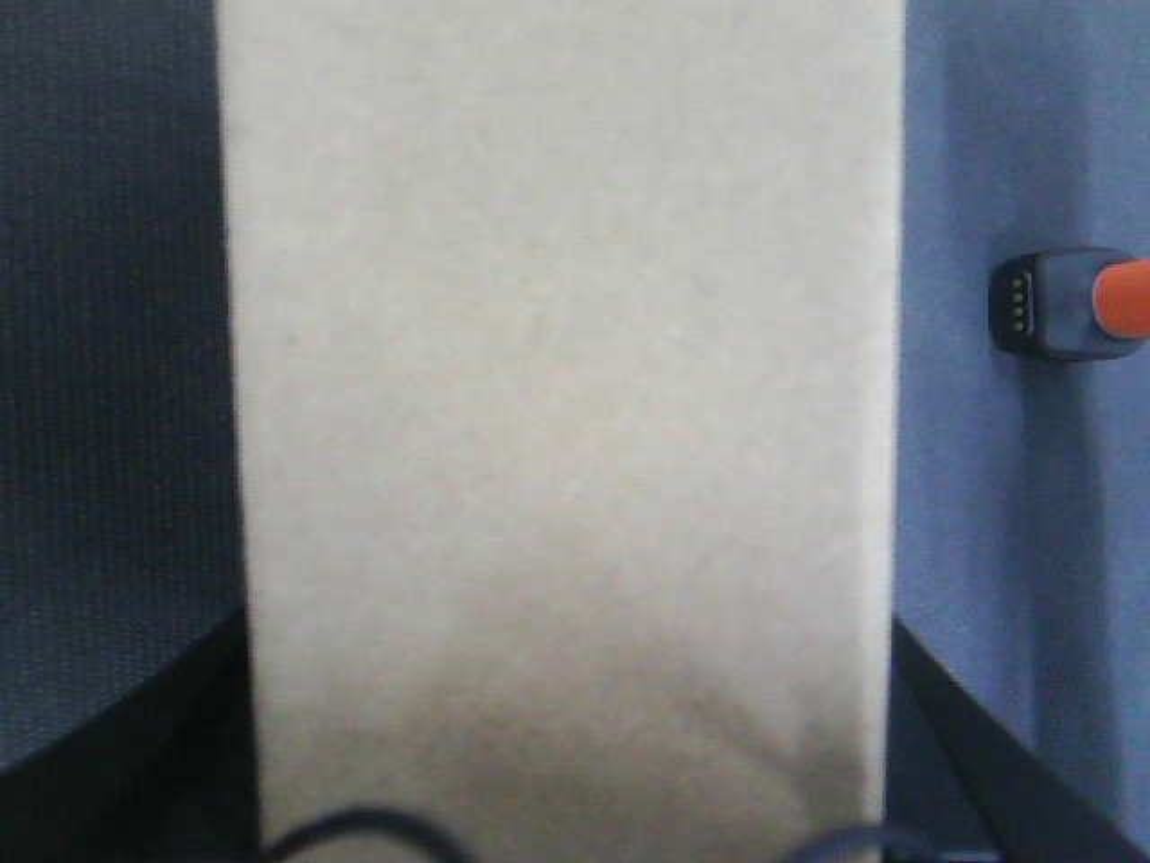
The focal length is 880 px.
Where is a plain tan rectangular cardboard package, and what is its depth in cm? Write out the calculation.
Pixel: (565, 252)
Opposite edges: (241, 431), (890, 431)
Size in the image = 890 − 241 = 649 px
Real size ≈ 5.3 cm
Depth = focal length × real size / size in the image = 880 × 5.3 / 649 = 7.2 cm
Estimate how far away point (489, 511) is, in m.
0.07
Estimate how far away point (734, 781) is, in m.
0.07
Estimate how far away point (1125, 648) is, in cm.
33.6
